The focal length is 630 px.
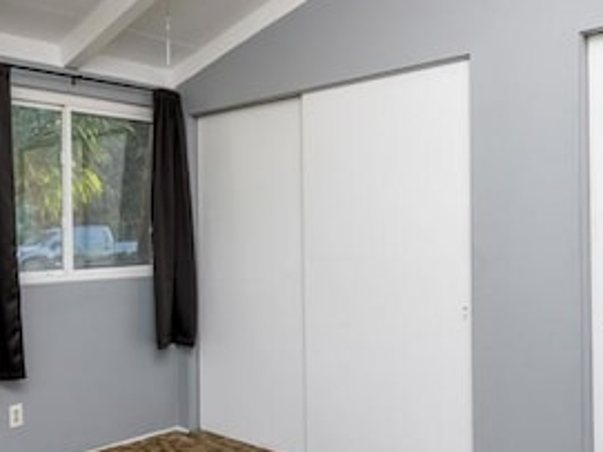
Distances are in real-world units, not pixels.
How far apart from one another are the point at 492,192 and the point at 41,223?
2.29 m

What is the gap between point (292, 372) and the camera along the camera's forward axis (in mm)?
3562

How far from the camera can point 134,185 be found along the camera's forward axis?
3.80m

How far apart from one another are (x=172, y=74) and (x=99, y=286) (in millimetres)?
1422

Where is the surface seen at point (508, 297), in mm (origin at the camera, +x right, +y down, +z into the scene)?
(817, 282, 2678)

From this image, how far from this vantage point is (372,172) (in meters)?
3.13

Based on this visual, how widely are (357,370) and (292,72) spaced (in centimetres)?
159

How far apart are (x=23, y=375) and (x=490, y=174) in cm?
240

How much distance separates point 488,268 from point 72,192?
2229mm

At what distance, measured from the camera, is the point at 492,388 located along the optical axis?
2737 mm

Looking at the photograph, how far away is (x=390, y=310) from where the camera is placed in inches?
122

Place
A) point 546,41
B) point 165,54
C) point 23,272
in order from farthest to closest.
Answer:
point 165,54 → point 23,272 → point 546,41

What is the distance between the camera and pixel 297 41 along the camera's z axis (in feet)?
10.9

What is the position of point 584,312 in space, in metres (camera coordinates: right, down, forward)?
(1.05, 0.32, 2.54)

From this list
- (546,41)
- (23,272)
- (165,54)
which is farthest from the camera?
(165,54)

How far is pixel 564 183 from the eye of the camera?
2544 millimetres

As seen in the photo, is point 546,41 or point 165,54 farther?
point 165,54

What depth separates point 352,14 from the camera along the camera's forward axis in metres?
3.10

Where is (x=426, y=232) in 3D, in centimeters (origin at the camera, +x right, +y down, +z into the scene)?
(55, 2, 297)

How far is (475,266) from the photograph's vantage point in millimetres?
2774

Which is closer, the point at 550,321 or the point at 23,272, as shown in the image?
the point at 550,321

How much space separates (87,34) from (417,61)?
1.68 meters

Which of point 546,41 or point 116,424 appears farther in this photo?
point 116,424
